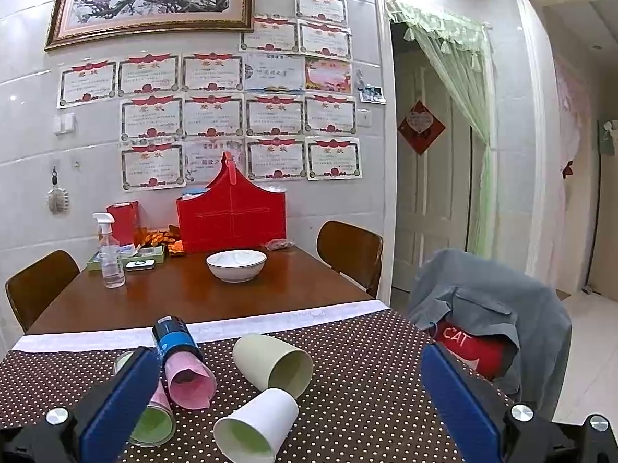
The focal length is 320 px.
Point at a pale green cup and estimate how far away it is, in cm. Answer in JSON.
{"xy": [271, 365], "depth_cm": 38.4}
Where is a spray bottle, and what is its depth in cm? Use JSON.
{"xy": [110, 257], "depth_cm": 82.5}
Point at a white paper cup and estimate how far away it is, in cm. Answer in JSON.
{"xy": [257, 428], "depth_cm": 27.9}
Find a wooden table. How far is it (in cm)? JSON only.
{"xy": [194, 295], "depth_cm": 78.6}
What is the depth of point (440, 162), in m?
2.11
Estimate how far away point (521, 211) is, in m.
1.69
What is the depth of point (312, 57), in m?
1.30
